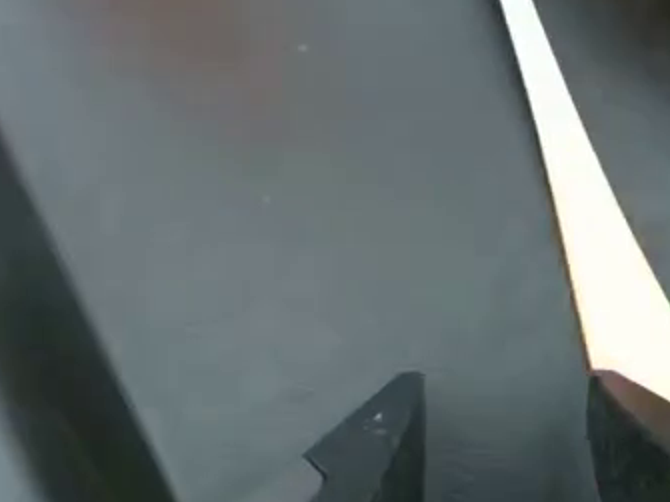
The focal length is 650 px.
1. Work out how far the spot at pixel x=153, y=389 is from the camera's viewpoint. Use a full sentence.
Seen from the camera, the spot at pixel x=153, y=389 lies at a depth of 5.2 inches.
2. Please estimate how far the spot at pixel x=59, y=457 lies from the spot at pixel x=351, y=281. Use a full sentence.
The spot at pixel x=351, y=281 lies at a distance from the spot at pixel x=59, y=457 of about 2.5 inches.
3. How far from the camera would you say the spot at pixel x=351, y=281 is? Use a full sentence.
Looking through the camera, the spot at pixel x=351, y=281 is about 5.2 inches away.
